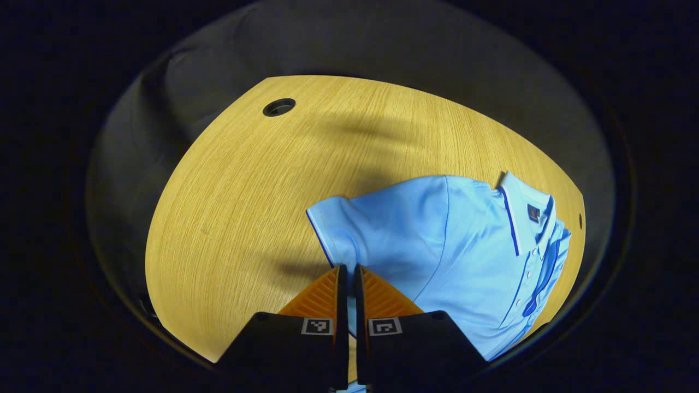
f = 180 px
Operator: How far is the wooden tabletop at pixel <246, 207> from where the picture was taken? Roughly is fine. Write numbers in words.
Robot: Six inches.
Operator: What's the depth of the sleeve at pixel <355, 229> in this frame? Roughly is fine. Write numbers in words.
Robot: Six inches.
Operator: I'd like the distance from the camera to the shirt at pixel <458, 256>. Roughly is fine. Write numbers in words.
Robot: Five inches.
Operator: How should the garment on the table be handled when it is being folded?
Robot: Grip the fabric gently and smooth out wrinkles.
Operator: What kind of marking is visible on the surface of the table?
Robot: Wood grain
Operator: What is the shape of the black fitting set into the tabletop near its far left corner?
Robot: Round
